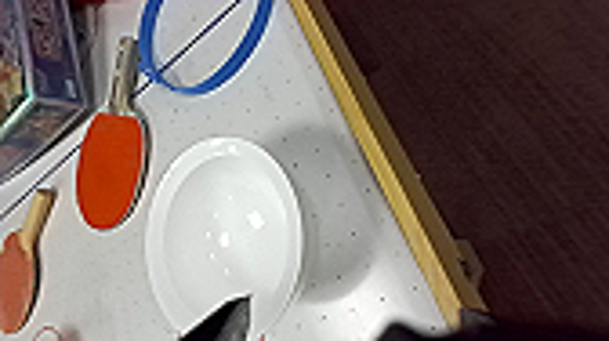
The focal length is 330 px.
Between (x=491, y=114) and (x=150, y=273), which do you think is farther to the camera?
(x=491, y=114)

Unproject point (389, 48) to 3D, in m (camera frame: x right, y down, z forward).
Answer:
(0.272, -0.386, 1.039)

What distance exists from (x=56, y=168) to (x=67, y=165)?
0.104 ft

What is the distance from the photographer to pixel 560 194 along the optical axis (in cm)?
78.6

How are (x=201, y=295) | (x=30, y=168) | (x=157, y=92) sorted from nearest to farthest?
(x=201, y=295), (x=157, y=92), (x=30, y=168)

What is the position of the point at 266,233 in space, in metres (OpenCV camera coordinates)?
(-0.031, 0.053, 0.271)

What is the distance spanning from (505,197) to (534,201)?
6.2 cm

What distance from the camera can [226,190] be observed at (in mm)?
283

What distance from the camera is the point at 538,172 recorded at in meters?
0.811

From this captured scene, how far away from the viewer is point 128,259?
38.3 centimetres

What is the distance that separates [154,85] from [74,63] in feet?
0.522

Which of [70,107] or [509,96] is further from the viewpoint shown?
[509,96]

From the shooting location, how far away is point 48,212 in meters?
0.498

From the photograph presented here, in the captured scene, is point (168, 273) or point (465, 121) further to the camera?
point (465, 121)

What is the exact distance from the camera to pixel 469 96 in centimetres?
90.7

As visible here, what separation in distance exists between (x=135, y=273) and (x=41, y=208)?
0.781ft

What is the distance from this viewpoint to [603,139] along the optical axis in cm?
76.0

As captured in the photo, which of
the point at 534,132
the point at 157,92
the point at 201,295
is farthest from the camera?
the point at 534,132

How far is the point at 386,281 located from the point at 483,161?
2.546 ft

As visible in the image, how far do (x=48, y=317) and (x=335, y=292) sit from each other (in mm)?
449

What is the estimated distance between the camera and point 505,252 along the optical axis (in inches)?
32.43

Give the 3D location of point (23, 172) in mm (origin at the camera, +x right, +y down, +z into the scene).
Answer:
(-479, 3, 558)

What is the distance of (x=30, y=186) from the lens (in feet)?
1.769
